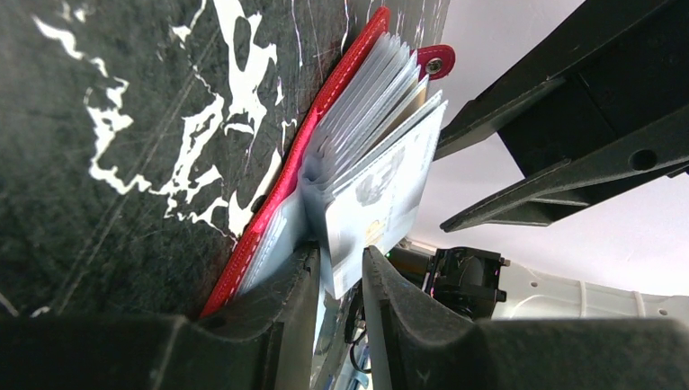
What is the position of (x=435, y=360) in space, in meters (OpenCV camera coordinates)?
(0.011, 0.019, 0.045)

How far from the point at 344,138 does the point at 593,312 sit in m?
0.400

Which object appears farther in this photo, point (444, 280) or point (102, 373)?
point (444, 280)

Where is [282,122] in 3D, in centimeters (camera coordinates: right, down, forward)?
(-1.6, -1.9, 10.3)

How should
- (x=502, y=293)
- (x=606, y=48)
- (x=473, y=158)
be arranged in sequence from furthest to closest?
(x=473, y=158), (x=502, y=293), (x=606, y=48)

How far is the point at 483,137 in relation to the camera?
0.188 m

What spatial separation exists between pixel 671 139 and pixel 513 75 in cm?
6.4

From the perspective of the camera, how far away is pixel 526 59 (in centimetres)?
17.2

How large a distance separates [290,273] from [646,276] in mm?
846

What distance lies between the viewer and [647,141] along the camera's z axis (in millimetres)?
140

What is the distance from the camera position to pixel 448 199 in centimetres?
75.4

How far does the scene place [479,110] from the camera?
0.176 metres

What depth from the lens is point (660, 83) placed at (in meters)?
0.153

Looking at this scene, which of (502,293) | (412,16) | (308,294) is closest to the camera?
(308,294)

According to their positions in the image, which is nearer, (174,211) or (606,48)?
(174,211)

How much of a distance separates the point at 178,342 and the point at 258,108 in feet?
0.204

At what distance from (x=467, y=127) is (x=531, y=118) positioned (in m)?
0.035

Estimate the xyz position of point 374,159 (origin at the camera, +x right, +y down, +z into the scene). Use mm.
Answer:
(9, -11, 119)

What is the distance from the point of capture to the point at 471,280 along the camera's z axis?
438 millimetres

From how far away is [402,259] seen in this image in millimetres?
485

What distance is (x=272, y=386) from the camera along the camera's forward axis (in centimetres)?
6.4

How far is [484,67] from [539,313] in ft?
1.137

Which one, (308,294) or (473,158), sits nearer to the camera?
(308,294)
